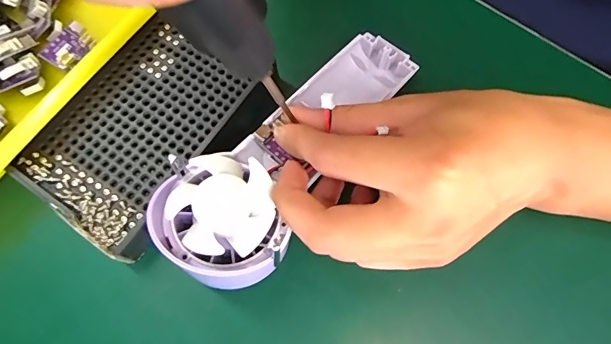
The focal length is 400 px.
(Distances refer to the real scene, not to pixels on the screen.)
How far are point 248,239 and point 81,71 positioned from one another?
0.139m

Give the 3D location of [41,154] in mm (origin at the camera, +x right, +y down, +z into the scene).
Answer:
(-148, -10, 225)

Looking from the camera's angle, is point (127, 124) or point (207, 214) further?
point (127, 124)

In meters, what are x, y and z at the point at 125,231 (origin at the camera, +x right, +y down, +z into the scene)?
(-0.095, 0.031, 0.212)

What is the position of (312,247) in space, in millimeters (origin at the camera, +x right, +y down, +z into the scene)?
(3, 31, 165)

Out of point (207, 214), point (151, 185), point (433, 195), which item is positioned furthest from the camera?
point (151, 185)

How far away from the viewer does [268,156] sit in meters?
0.219

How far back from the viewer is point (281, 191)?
0.183 m

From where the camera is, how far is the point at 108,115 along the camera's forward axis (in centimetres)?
23.4

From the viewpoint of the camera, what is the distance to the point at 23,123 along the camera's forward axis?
8.37 inches

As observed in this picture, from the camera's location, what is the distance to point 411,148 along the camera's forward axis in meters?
0.155

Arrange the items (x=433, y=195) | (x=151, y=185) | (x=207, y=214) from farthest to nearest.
(x=151, y=185) > (x=207, y=214) > (x=433, y=195)

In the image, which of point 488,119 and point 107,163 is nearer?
point 488,119

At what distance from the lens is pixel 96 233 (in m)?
0.210

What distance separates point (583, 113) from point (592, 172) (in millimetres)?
28

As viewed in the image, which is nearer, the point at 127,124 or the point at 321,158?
the point at 321,158

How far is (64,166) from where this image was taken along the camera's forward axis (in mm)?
223

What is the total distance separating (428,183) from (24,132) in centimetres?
20.6

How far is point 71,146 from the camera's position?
0.227 meters

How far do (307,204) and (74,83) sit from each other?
0.496 feet

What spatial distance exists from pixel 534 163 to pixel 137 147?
7.98 inches

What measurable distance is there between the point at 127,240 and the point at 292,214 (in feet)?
0.301

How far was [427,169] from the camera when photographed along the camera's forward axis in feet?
0.487
